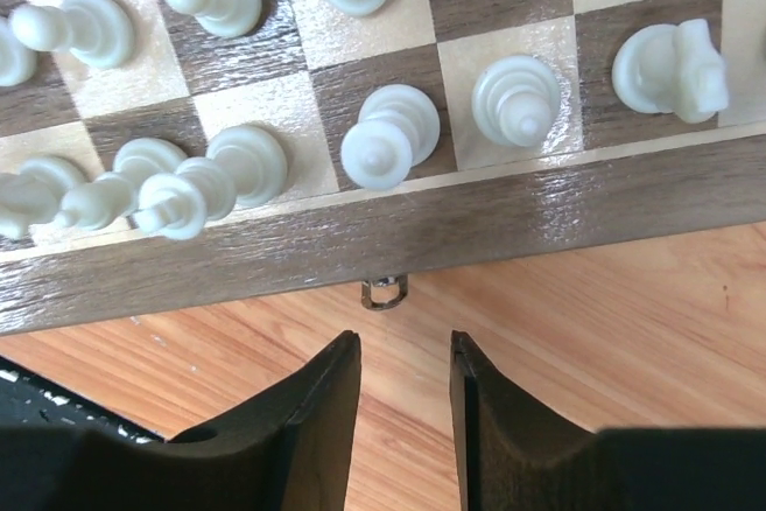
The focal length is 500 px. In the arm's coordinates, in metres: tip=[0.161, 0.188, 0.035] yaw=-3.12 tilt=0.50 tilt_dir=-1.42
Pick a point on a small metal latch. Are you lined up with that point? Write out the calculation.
Small metal latch: pixel (383, 292)
Where the gripper would land: (412, 311)
Offset right in the image: about -0.009 m
Offset up in the image: about 0.010 m
Image right, in the arm's axes = (cos(yaw), sin(yaw)) = (cos(-3.12), sin(-3.12)) = (-1.000, -0.022)
Image up, in the arm's axes = (-sin(yaw), cos(yaw)) = (0.022, -1.000)
Move = offset right * image right + offset up * image up = -0.009 * (-1.000, -0.022) + 0.010 * (0.022, -1.000) = (0.009, -0.010) m
Goal = tip + move = (0.161, 0.188) + (0.009, -0.010) = (0.170, 0.178) m
Length of the move = sqrt(0.009^2 + (-0.010)^2) = 0.013 m
Lined up (within 0.02 m)? 0.013 < 0.02, so yes
